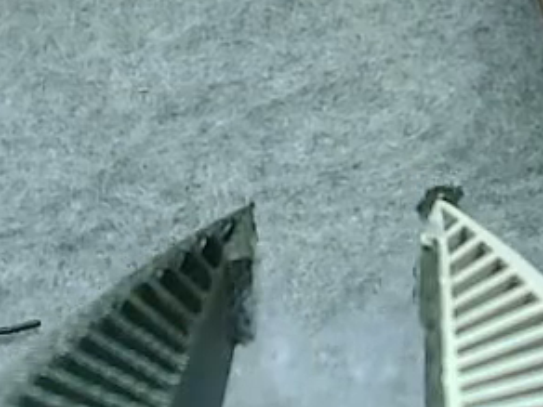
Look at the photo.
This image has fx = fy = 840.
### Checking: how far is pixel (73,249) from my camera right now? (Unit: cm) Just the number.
23.5

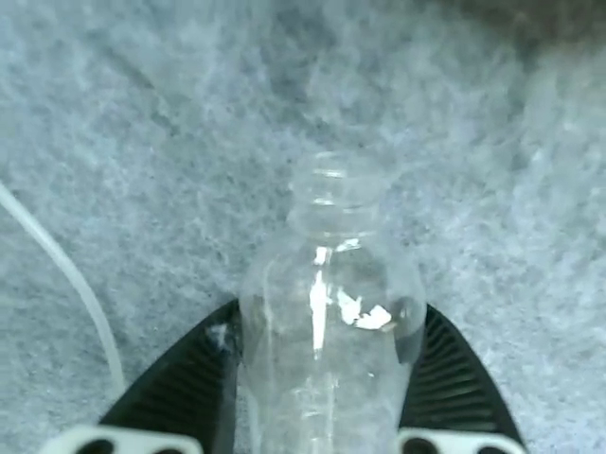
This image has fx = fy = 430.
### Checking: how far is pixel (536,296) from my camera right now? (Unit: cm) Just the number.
11.4

